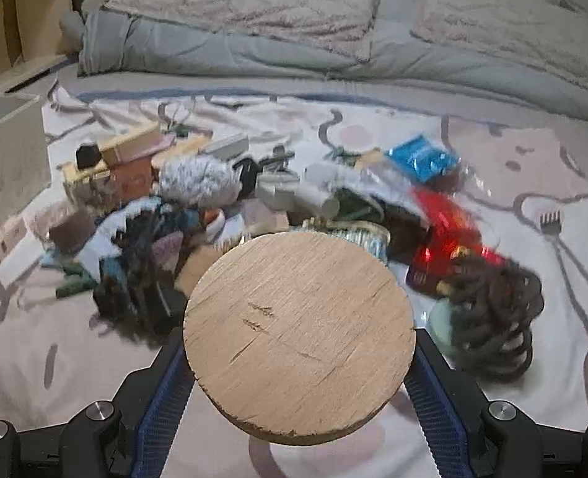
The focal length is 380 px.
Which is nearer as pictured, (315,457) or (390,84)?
(315,457)

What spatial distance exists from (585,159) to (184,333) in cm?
71.4

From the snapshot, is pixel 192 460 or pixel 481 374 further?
pixel 481 374

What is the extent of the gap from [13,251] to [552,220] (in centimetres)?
57.1

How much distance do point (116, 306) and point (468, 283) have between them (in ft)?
0.758

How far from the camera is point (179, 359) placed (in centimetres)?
9.7

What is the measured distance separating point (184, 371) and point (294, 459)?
0.118 m

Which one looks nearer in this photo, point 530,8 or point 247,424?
point 247,424

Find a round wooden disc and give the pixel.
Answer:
[297,338]

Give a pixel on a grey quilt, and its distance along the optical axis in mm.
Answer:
(359,20), 771 mm

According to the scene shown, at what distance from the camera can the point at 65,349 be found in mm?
226

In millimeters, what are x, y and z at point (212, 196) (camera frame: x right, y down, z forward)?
(-70, -36, 322)

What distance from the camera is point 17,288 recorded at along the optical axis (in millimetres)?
265

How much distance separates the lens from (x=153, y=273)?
249 mm

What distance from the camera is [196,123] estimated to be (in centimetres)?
52.0

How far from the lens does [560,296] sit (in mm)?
273

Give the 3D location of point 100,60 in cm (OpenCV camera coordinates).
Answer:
(-47.0, -43.0, 76.9)

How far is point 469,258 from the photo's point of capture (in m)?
0.237

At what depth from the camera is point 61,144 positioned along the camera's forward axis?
1.624ft
